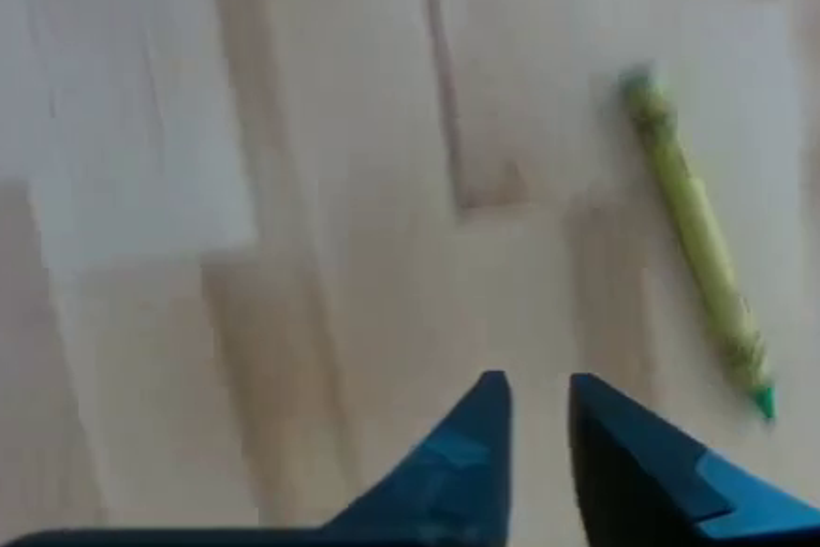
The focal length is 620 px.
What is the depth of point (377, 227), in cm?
13.9
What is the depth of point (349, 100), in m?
0.14
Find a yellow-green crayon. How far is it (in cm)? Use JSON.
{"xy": [732, 326], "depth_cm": 15.5}
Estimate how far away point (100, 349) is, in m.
0.13
